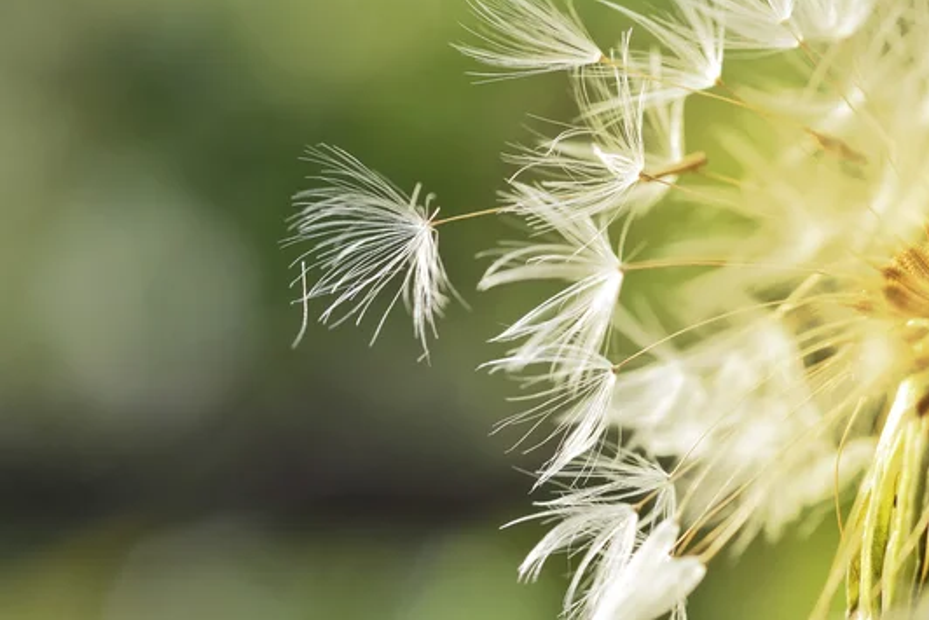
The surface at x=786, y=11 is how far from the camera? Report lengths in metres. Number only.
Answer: 0.08
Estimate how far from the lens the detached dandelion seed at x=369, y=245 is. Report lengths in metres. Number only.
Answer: 0.08
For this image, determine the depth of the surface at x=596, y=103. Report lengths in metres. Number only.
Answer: 0.08
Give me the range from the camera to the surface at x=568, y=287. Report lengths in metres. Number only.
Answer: 0.08
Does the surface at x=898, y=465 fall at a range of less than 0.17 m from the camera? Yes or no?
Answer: Yes.
